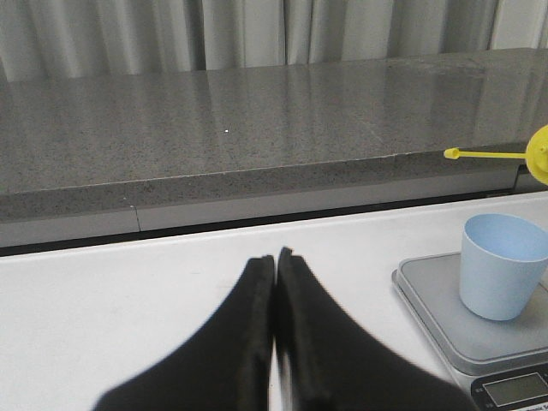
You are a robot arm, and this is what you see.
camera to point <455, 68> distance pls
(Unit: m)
1.046
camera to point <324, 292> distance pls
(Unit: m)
0.096
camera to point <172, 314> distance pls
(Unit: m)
0.477
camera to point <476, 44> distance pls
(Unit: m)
1.229
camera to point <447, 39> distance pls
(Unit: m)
1.224
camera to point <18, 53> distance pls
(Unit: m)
1.037
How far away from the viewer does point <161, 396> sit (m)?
0.058
